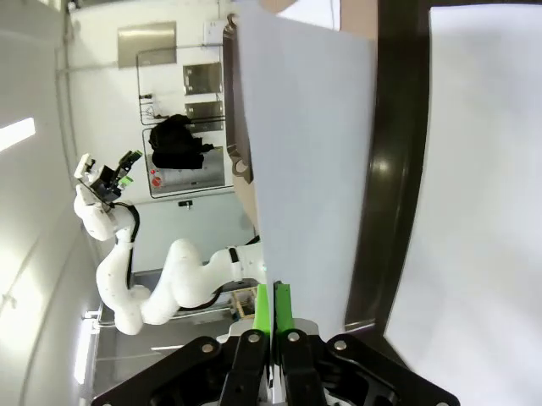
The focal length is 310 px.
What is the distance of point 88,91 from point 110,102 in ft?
1.27

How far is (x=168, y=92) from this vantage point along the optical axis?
3.86 meters

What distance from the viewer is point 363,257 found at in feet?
0.91

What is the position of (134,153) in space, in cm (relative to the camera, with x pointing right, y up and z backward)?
(-38.1, 16.2, -76.7)

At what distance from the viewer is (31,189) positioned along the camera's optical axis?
254.7 cm

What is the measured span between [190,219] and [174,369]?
15.996ft

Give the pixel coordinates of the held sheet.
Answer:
(306,127)

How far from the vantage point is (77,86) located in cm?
340.6

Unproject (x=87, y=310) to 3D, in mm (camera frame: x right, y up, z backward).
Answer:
(-2666, -1412, -3657)

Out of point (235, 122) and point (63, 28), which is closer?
point (235, 122)

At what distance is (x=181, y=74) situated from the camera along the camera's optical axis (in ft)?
12.47

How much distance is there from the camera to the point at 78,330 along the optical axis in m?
3.19

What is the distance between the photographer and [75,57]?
3.22 metres

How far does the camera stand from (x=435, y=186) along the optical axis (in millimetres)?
204

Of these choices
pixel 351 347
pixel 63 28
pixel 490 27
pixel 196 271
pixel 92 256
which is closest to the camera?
pixel 351 347

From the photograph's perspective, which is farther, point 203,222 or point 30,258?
point 203,222

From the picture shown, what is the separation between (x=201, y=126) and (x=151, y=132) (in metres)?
0.73

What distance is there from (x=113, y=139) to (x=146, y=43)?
1451 millimetres
